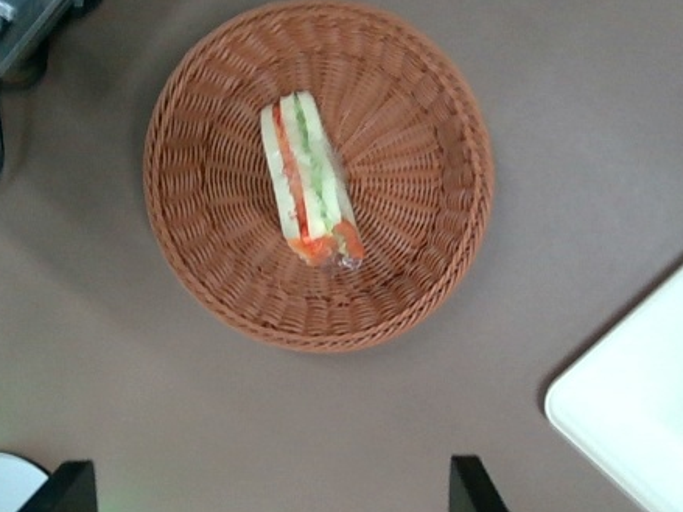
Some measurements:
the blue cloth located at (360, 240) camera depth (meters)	not visible
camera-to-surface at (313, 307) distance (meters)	0.564
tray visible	yes
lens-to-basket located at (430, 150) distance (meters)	0.532
